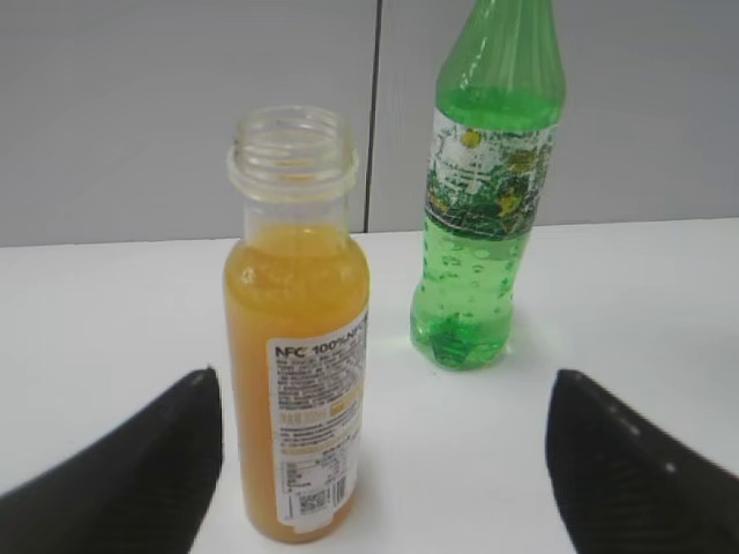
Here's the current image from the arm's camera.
How would the gripper need to translate, in its own coordinates, for its tips to touch the bottle located at 501,77? Tell me briefly.

Move 55 millimeters right, 60 millimeters up and 167 millimeters forward.

